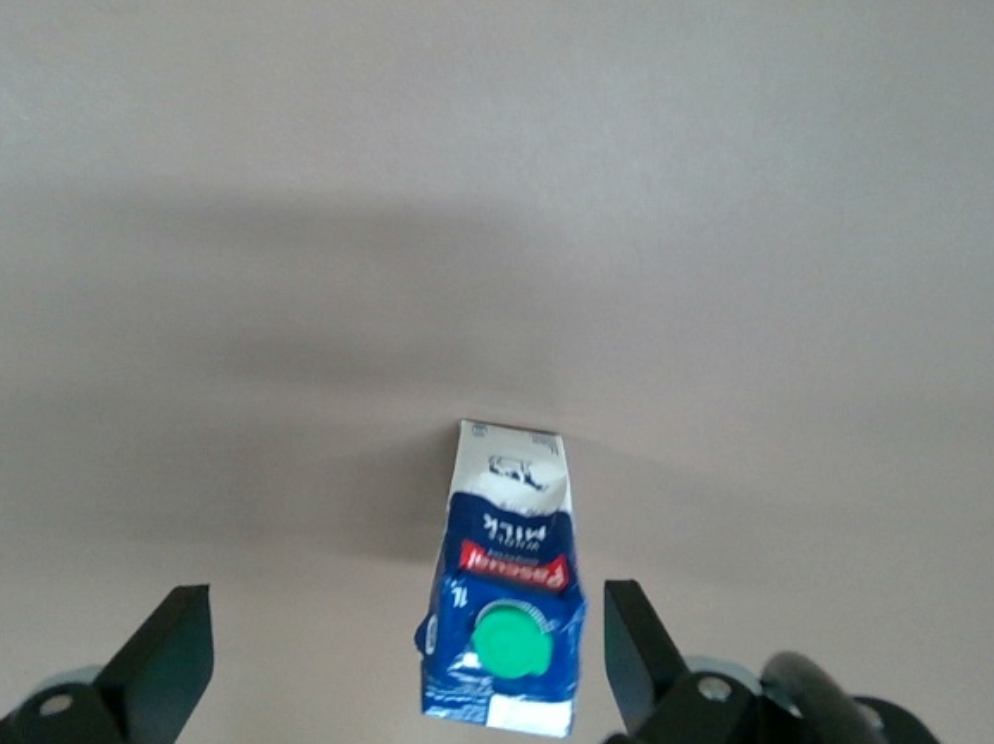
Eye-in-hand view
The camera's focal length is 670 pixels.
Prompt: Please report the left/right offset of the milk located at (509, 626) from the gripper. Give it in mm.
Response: right by 38 mm

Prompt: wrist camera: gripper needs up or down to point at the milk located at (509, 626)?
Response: down

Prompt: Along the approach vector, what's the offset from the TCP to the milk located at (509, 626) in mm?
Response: 134 mm

